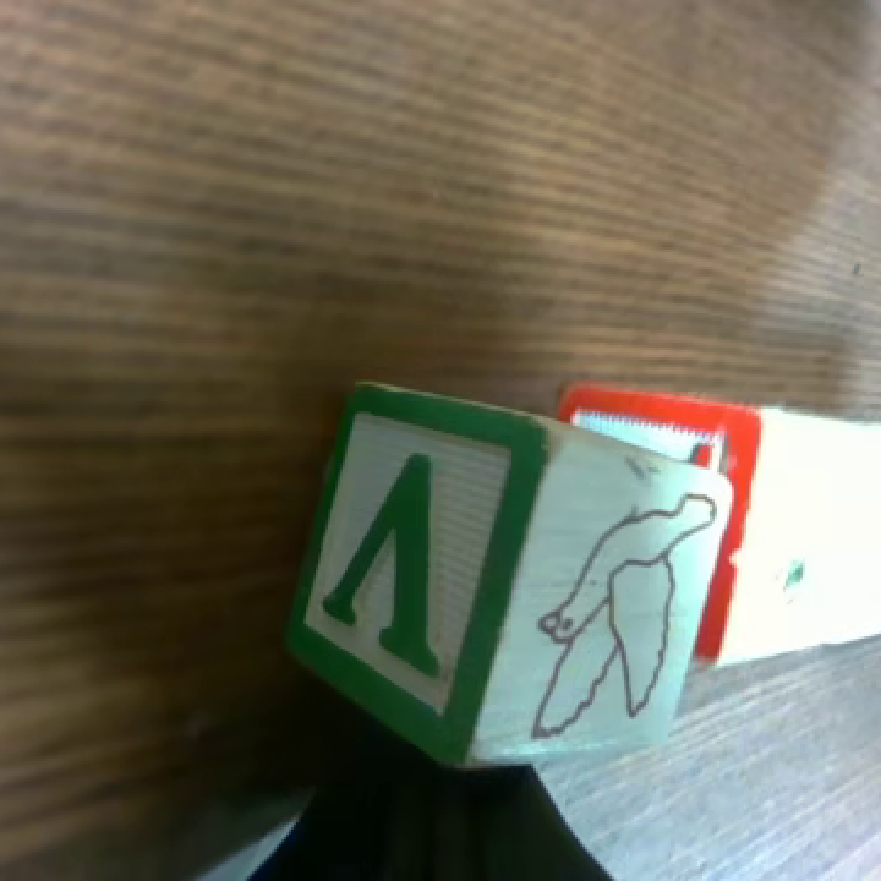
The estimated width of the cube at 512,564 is 0.039 m.
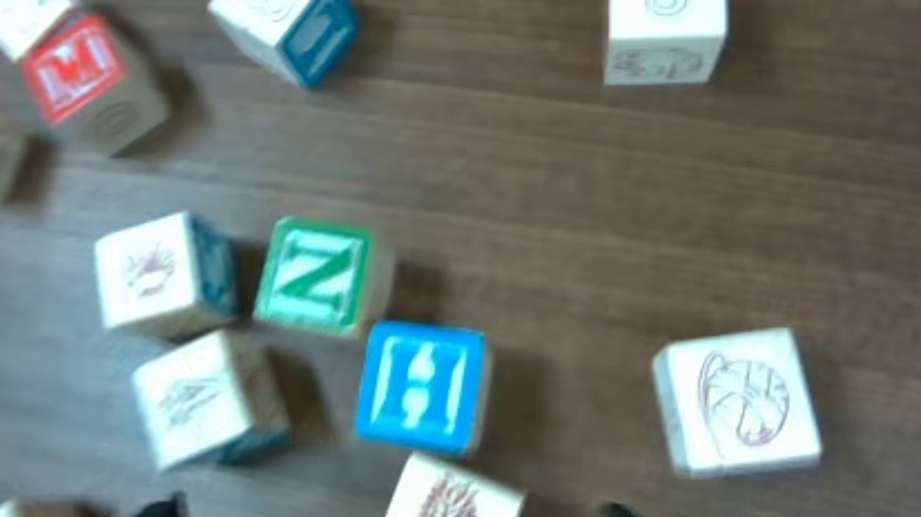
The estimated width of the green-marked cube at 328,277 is 0.035 m.
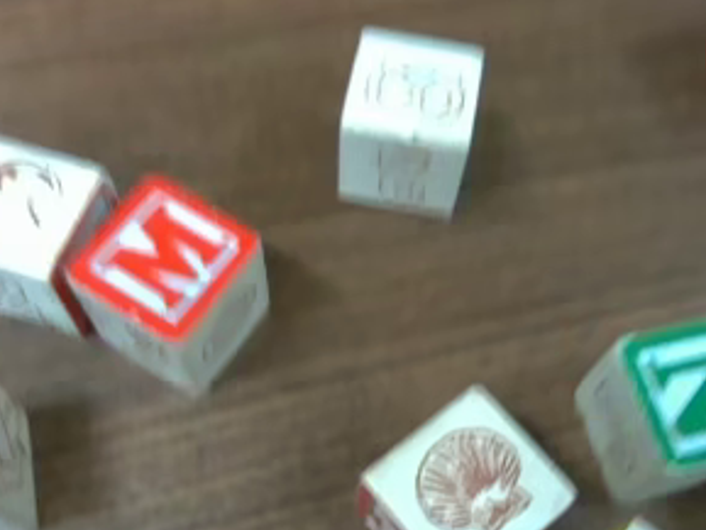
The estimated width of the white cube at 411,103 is 0.030 m.
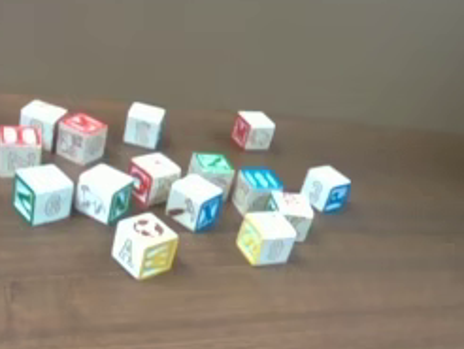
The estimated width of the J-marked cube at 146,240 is 0.046 m.
